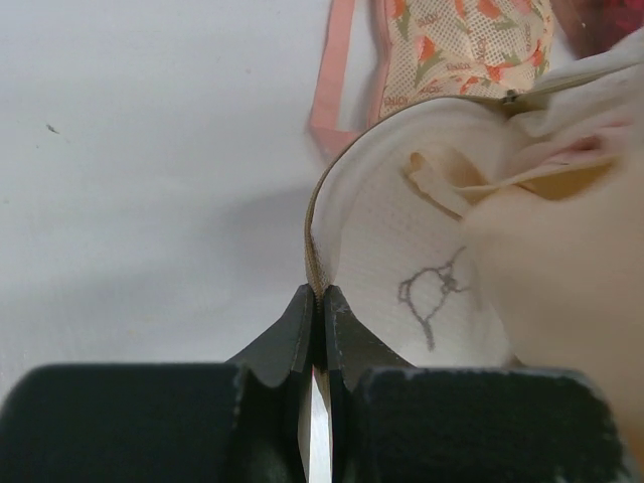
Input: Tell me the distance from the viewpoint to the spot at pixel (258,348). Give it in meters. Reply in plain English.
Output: Looks like 0.088 m.
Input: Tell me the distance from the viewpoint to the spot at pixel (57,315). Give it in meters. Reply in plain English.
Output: Looks like 0.225 m.
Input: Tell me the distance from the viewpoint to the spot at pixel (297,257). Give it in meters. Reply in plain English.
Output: Looks like 0.280 m.
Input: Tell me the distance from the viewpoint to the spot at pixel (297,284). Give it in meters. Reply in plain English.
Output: Looks like 0.278 m.
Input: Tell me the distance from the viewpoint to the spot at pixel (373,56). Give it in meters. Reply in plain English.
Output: Looks like 0.330 m.
